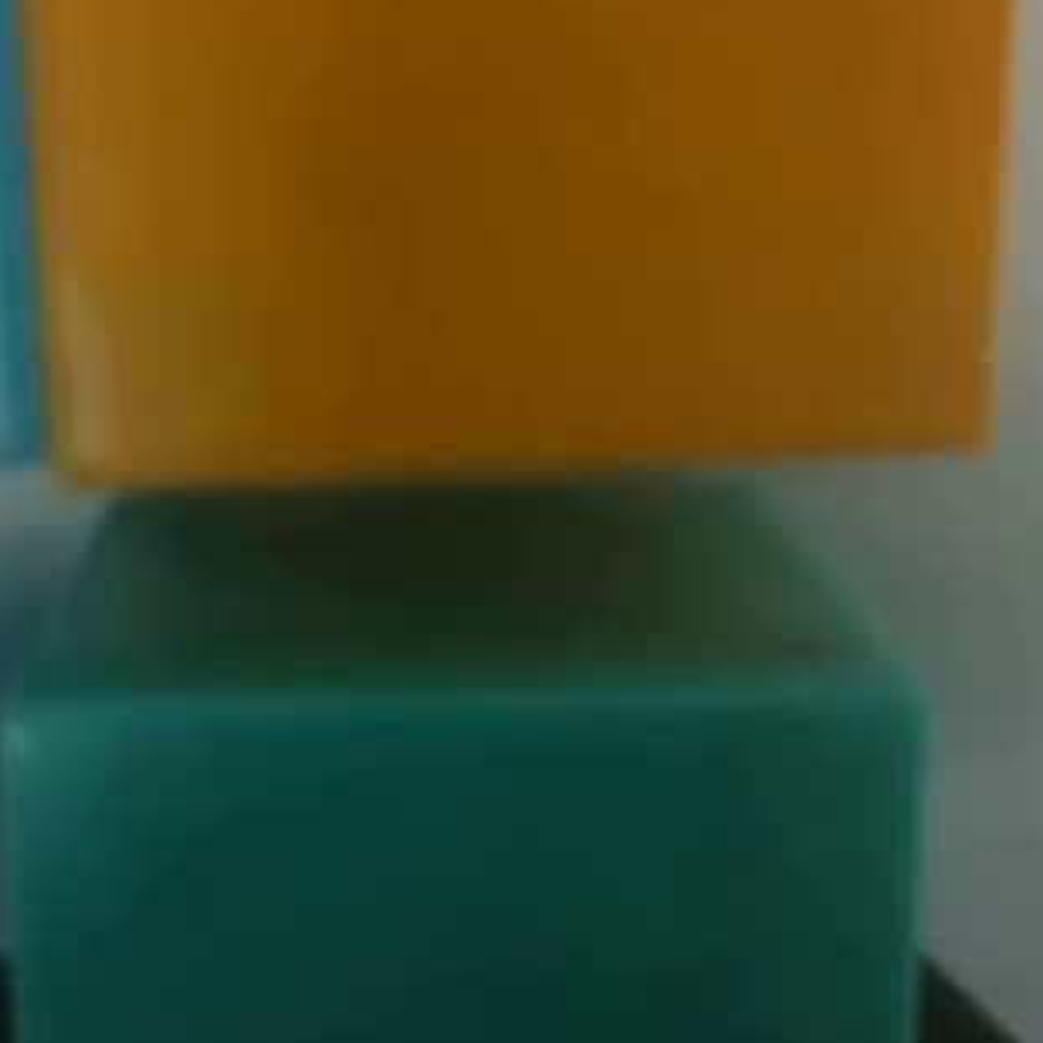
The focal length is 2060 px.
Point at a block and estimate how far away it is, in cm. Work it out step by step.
Pixel: (458, 838)
Endpoints: (15, 910), (912, 910)
Apparent size = 912 - 15 = 897 px
Physical size ≈ 4.0 cm
Distance from the camera = focal length × physical size / apparent size = 2060 × 4.0 / 897 = 9.2 cm
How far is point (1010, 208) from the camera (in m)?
0.124
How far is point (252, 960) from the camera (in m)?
0.091
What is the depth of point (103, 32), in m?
0.077
